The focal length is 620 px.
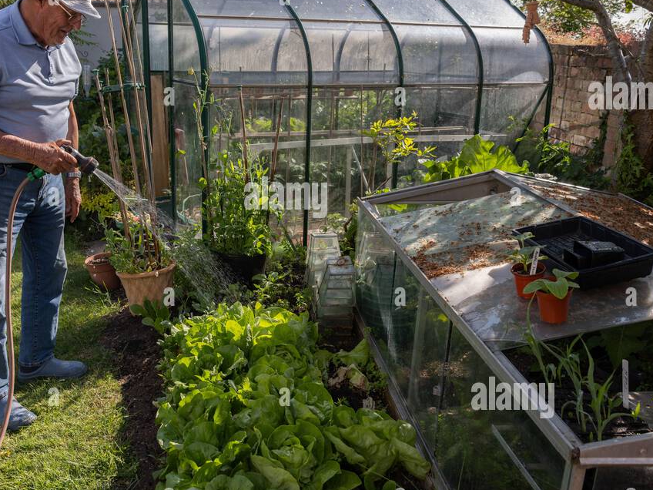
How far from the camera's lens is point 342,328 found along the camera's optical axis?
4234 millimetres

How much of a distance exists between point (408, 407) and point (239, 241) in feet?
6.28

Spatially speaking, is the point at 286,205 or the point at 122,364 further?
the point at 286,205

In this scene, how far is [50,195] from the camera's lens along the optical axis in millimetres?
3330

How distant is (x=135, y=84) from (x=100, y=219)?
1819 mm

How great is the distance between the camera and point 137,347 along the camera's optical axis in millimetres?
4075

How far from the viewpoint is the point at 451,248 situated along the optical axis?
10.1 ft

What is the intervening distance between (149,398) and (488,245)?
2.05 m

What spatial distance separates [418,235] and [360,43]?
2.49 m

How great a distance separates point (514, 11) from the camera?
6.18 m

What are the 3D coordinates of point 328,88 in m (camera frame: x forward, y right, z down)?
(5.01, 0.01, -1.27)

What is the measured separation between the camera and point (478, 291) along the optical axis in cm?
259

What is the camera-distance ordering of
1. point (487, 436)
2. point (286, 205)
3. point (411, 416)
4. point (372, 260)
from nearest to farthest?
point (487, 436)
point (411, 416)
point (372, 260)
point (286, 205)

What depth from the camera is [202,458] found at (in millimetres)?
2543

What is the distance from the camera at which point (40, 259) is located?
3496mm

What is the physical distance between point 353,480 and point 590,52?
5342 millimetres

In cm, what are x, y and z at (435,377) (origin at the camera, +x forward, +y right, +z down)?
(278, 47, 58)

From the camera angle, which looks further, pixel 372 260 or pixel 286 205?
pixel 286 205

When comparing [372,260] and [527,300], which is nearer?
[527,300]

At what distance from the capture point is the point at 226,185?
448cm

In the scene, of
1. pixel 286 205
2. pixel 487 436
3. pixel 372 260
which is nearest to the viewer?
pixel 487 436

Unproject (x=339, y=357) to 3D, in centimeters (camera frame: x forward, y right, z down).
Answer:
(372, 8, 67)

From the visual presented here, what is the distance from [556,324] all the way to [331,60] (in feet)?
11.2
